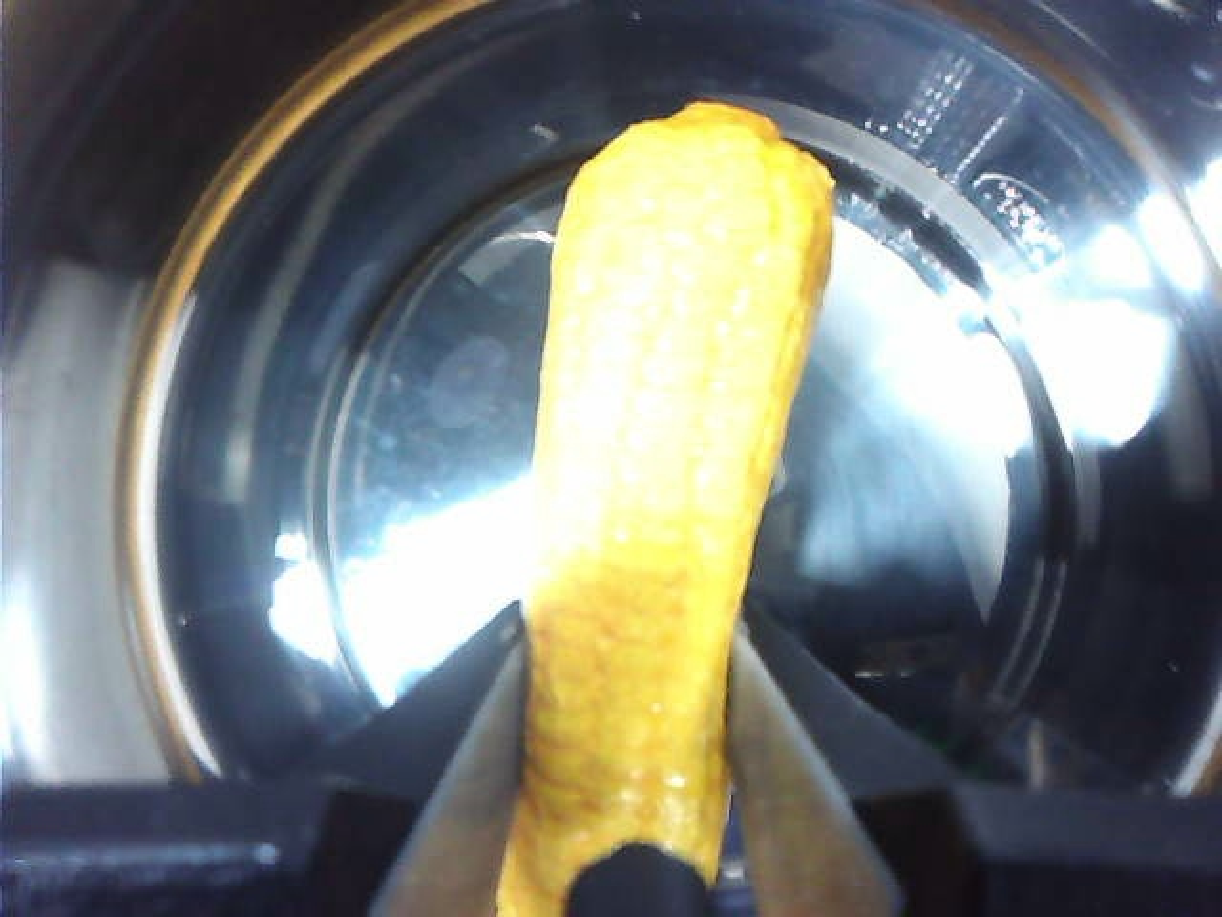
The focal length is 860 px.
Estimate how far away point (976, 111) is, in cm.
13.4
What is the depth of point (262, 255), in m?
0.150
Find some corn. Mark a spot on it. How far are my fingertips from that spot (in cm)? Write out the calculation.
Where the fingertips would meet: at (625, 622), depth ~ 13.4 cm
Corn: at (669, 478), depth ~ 11.2 cm
Forward = object depth - fingertip depth = 11.2 - 13.4 = -2.2 cm
Right of the fingertips ~ 0.6 cm
Down from the fingertips ~ -2.3 cm
Straight-line distance = sqrt(forward**2 + right**2 + down**2) = sqrt((-2.2)**2 + 0.6**2 + (-2.3)**2) = 3.2 cm
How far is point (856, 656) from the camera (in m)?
0.165
